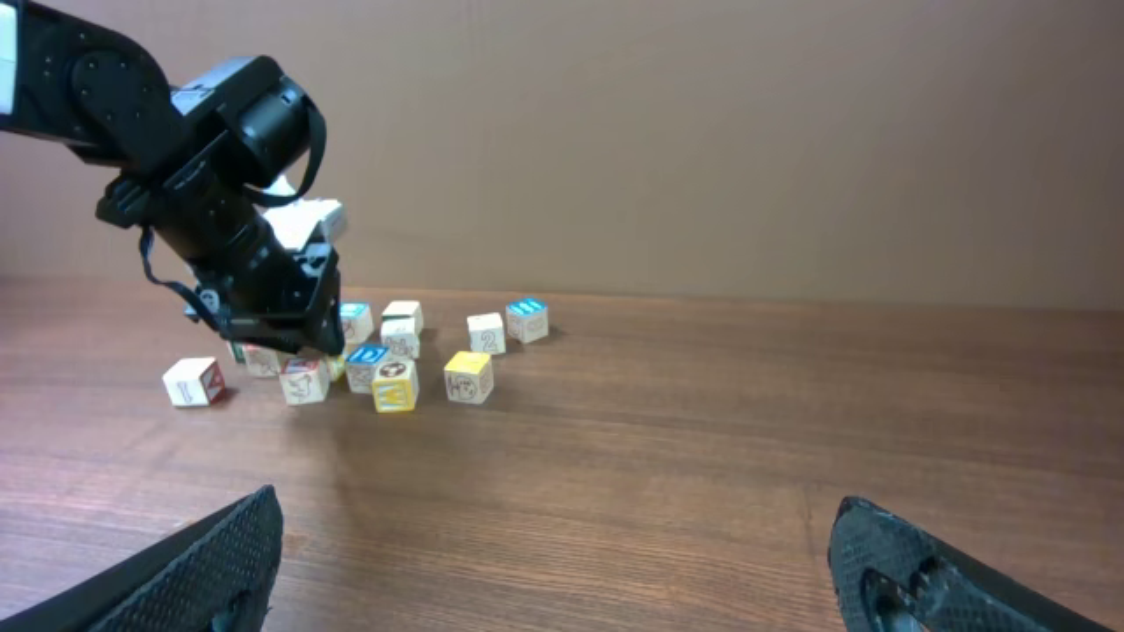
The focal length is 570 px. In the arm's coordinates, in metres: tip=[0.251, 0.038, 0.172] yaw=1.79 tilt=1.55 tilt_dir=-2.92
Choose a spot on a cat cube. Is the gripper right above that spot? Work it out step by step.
Cat cube: at (469, 383)
Where the gripper would land: below the picture
Offset right in the picture ≈ -0.079 m
Offset up in the picture ≈ 0.309 m
Picture right, in the arm's axes = (cos(yaw), sin(yaw)) = (cos(1.79), sin(1.79)) = (-0.217, 0.976)
Picture up, in the arm's axes = (-sin(yaw), cos(yaw)) = (-0.976, -0.217)
Move = offset right × picture right + offset up × picture up = -0.079 × (-0.217, 0.976) + 0.309 × (-0.976, -0.217) = (-0.284, -0.144) m
Target = tip + move = (0.251, 0.038) + (-0.284, -0.144) = (-0.033, -0.106) m
Distance to move = √((-0.284)² + (-0.144)²) = 0.318 m
Lined up (within 0.02 m)? 0.318 ≥ 0.02, so no
